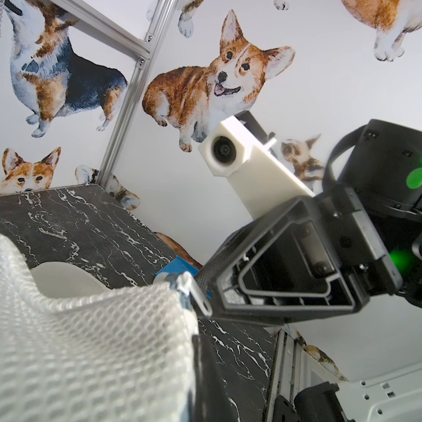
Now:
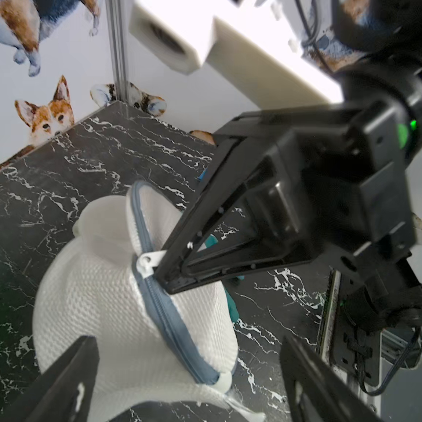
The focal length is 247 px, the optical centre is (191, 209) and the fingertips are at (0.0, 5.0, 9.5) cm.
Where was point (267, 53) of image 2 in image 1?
[285, 172]
